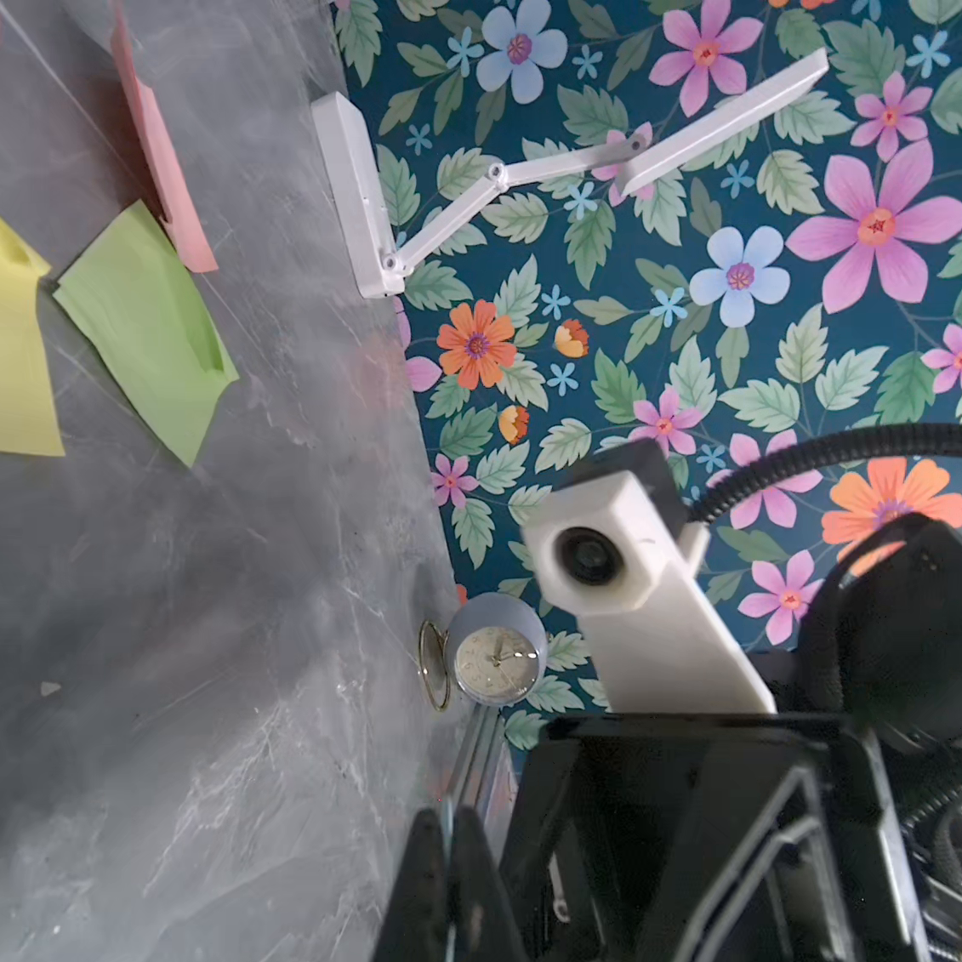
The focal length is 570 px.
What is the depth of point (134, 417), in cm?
21.4
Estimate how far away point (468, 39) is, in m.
0.57
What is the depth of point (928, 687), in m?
0.18
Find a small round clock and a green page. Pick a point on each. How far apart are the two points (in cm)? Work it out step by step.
Small round clock: pixel (498, 635), depth ≈ 46.6 cm
Green page: pixel (130, 299), depth ≈ 21.8 cm
Offset in the image plane ≈ 23.2 cm
Depth offset = 46.6 - 21.8 = 24.8 cm
Total distance = √(offset in the image plane² + depth offset²) = √(23.2² + 24.8²) = 34.0 cm
